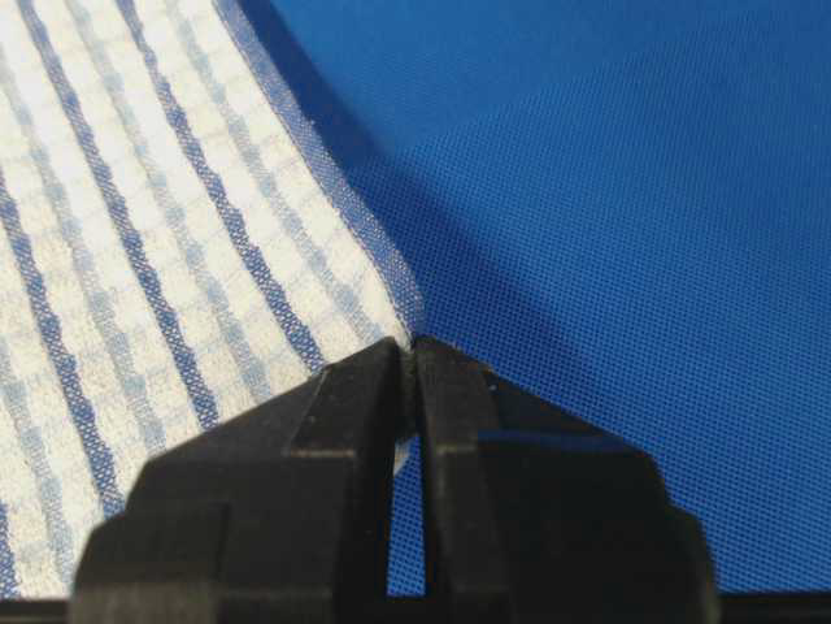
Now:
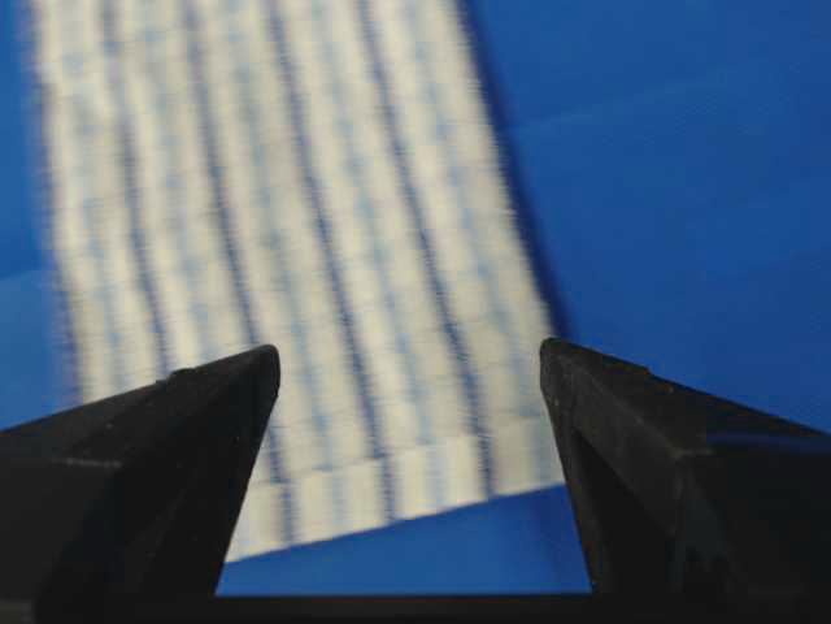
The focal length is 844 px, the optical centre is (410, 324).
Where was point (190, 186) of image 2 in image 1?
out of view
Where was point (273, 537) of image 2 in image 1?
out of view
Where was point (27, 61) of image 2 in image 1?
out of view
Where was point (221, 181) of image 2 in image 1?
out of view
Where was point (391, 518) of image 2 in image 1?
out of view
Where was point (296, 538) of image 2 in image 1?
out of view
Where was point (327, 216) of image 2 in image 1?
out of view
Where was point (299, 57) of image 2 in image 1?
out of view
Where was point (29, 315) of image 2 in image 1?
out of view
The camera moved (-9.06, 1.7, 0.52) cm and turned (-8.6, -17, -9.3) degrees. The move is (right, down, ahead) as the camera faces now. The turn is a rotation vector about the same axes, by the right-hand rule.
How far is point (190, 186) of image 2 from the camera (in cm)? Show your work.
Same point in image 1: out of view, so can't triangulate
Estimated depth: about 24.2 cm
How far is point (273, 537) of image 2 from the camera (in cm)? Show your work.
Same point in image 1: out of view, so can't triangulate
Estimated depth: about 21.7 cm
